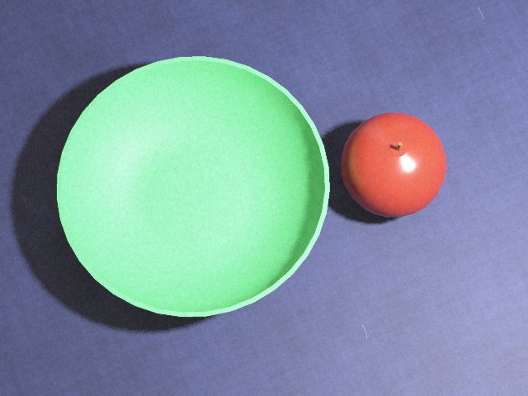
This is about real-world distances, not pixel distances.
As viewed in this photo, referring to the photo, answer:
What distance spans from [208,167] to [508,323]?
9.09 inches

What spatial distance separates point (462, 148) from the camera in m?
0.791

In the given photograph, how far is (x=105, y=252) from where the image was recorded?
0.748 metres

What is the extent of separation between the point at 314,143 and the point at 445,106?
0.112 meters

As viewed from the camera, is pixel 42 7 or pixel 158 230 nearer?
pixel 158 230

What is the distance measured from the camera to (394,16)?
0.820 metres

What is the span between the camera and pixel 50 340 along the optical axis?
0.753 m

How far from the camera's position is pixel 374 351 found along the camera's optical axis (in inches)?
29.53

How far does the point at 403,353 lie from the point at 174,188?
19.3cm

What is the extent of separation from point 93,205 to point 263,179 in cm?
11.8

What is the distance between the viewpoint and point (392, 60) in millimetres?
810

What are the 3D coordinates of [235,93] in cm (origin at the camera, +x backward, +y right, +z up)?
(-77.8, -2.0, 7.2)

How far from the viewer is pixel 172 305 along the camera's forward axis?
2.386 ft

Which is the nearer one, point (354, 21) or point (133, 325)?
point (133, 325)

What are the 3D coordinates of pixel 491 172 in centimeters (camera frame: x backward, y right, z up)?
(-78.6, 15.9, 1.8)

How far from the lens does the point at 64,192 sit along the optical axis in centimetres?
74.0
